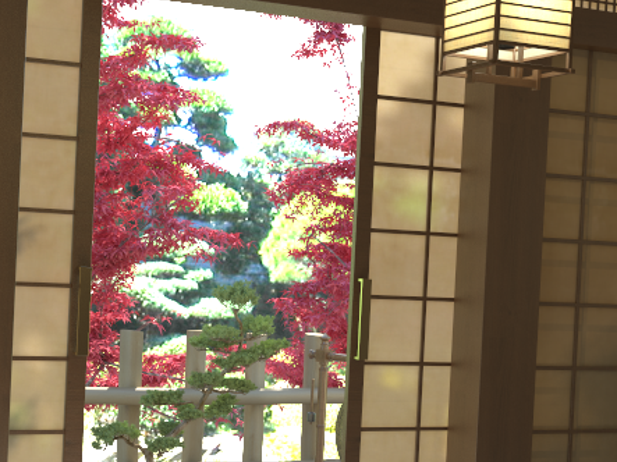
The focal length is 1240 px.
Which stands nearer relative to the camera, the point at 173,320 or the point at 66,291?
the point at 66,291

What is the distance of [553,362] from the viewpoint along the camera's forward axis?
4953 mm

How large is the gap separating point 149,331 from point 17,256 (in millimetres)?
6796

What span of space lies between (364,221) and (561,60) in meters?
1.04

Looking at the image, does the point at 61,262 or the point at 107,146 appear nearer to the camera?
the point at 61,262

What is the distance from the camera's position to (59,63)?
4.12m

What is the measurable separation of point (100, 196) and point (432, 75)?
9.88ft

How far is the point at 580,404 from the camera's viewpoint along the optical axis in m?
5.01

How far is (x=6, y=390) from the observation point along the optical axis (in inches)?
151

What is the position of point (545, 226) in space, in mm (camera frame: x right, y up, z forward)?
(911, 16, 4937)

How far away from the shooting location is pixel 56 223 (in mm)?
4116

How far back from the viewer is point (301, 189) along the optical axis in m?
10.0

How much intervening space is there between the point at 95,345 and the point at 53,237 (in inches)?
141

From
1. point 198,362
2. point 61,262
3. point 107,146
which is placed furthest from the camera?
point 107,146

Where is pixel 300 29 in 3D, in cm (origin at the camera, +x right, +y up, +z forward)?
(-9, 180, 1124)

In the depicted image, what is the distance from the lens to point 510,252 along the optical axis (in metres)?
4.74

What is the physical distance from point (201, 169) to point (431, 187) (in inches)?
137

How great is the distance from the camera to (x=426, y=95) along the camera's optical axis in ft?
15.8

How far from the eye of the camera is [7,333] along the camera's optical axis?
383 centimetres

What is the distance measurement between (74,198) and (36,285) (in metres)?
0.33

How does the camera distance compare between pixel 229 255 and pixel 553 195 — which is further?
pixel 229 255

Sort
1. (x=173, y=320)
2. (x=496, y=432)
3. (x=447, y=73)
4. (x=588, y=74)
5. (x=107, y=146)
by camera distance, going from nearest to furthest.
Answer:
(x=447, y=73), (x=496, y=432), (x=588, y=74), (x=107, y=146), (x=173, y=320)

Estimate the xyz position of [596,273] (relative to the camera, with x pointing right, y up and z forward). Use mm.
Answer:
(1133, -172, 5052)
